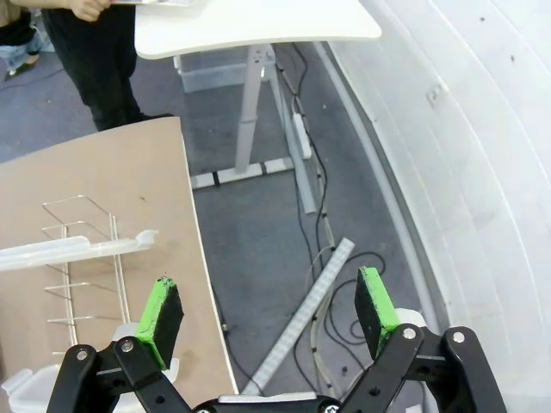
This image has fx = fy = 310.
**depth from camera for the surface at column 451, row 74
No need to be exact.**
1.0 metres

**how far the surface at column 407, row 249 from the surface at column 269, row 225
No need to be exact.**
0.7 metres

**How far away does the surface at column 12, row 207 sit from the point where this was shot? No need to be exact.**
0.4 metres

